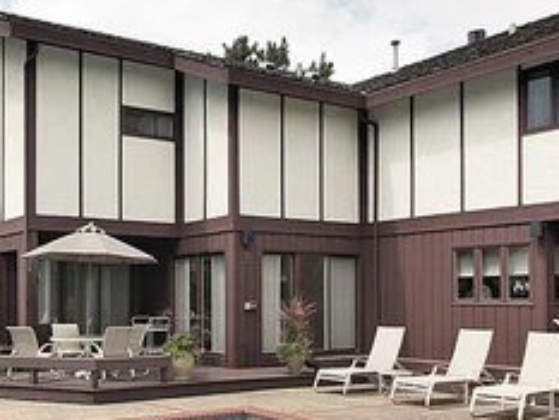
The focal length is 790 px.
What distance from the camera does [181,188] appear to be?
15.3 metres

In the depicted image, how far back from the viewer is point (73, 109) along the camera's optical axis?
45.1 feet

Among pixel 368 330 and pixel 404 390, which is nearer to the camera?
pixel 404 390

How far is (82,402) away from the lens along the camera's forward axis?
11.2m

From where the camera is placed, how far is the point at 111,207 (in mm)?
14262

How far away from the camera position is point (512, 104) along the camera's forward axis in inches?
551

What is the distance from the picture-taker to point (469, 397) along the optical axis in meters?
12.7

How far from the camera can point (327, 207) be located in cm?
1560

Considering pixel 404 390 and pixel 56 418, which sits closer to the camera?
pixel 56 418

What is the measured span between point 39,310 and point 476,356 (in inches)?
280

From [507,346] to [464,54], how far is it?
5.96 m

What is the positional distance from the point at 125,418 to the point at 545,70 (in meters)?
8.64

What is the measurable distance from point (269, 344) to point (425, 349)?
108 inches

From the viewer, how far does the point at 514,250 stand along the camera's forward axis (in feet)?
45.5

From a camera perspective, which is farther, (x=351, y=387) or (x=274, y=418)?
(x=351, y=387)

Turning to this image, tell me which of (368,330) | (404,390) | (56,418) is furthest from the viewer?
(368,330)

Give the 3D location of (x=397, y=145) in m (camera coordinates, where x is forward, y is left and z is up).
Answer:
(15.79, -2.14, 1.23)

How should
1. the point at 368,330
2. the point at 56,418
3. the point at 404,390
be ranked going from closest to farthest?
the point at 56,418 < the point at 404,390 < the point at 368,330

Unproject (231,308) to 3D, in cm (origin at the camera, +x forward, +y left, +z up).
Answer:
(1389, 87, -172)

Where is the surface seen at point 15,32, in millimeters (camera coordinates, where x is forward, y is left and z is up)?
(12694, 4416, 3006)

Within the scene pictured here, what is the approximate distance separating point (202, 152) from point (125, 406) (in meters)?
5.44

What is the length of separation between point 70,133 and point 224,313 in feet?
14.0

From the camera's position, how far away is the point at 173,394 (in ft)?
39.5
